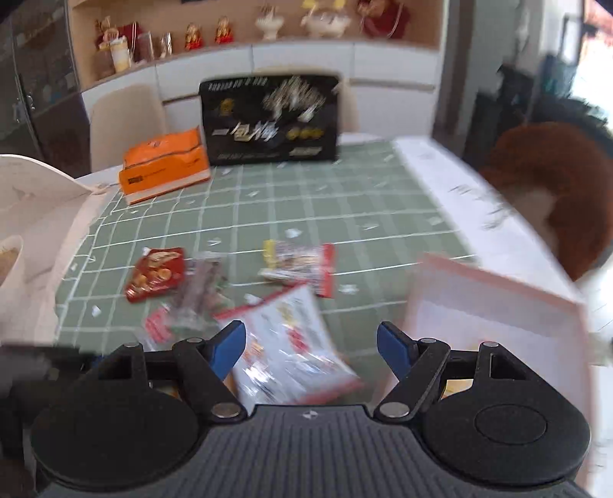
Checking the white packet seen at 291,345 against the point at 166,129, the farther from the camera turns out to be the point at 166,129.
Checking the point at 336,99 against the open pink-brown cardboard box seen at 498,314, the farther from the camera turns out to be the point at 336,99.
Checking the point at 265,305 against the point at 101,93, the farther from the camera turns out to be the point at 101,93.
